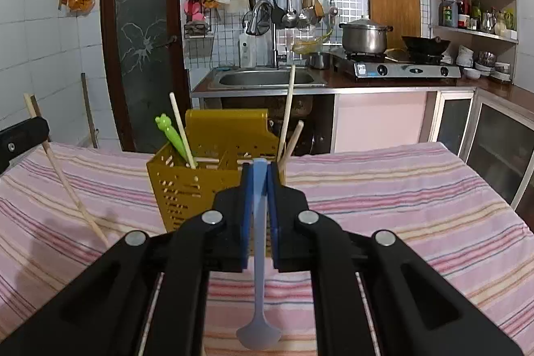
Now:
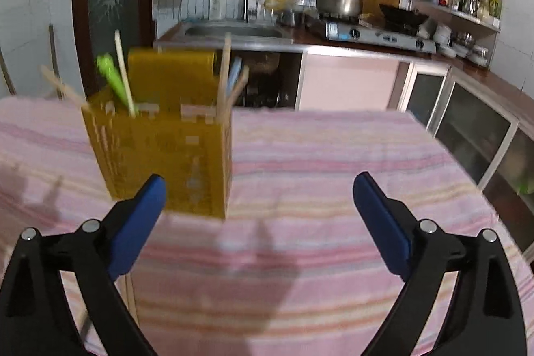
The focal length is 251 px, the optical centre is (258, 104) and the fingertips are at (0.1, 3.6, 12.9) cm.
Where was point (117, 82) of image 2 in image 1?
[176, 139]
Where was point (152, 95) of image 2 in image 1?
[209, 149]
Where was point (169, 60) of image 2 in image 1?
[224, 118]
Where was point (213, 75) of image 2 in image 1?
[267, 130]
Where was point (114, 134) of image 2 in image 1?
[178, 186]
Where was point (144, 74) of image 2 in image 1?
[201, 131]
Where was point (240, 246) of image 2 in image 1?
[297, 280]
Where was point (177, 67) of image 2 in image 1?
[231, 123]
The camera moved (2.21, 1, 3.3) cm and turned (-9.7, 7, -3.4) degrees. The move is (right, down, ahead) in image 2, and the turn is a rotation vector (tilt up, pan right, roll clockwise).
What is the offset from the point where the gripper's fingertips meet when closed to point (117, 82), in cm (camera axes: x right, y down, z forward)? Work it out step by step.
Match in image 1: (176, 139)
Lens distortion: too large to triangulate
Depth by eye ≈ 26.2 cm
Right of the camera ≈ -16.6 cm
Down from the camera ≈ -2.5 cm
From the fingertips = (right, down, depth) - fingertips = (-16.6, -2.5, 26.2) - (0.1, 3.6, 12.9) = (-16.7, -6.1, 13.3) cm
Between the fingers? no
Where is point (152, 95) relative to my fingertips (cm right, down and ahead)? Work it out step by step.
Match in image 1: (209, 149)
Lens distortion: too large to triangulate
Depth by eye ≈ 28.2 cm
Right of the camera ≈ -12.7 cm
Down from the camera ≈ -1.1 cm
From the fingertips = (right, down, depth) - fingertips = (-12.7, -1.1, 28.2) - (0.1, 3.6, 12.9) = (-12.8, -4.7, 15.3) cm
Between the fingers? no
